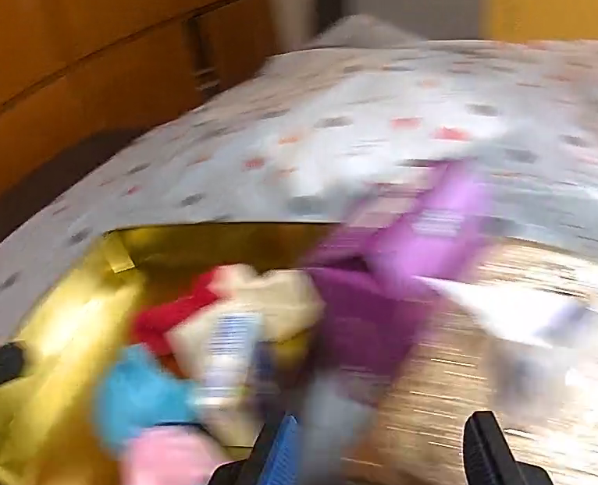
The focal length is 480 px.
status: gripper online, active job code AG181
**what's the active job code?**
the active job code is AG181.

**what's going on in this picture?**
a blurry wrist-camera view shows dark gripper tips over a shiny gold container of colourful items, with a purple box-like object beside them and a pale patterned cloth behind.

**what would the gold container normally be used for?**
holding or storing small items

**Could you work out the distance between the surface at (177, 9) and the purple box at (391, 280) (centimeters)? Roughly is fine.**
139 cm

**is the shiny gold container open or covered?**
open

**Any idea how far the tray at (54, 359) is from the point at (547, 365) (centimeters)? Roughly is fine.**
44 cm

**At what distance from the camera does the purple box at (391, 280) appear (centimeters)? Roughly is fine.**
22 cm

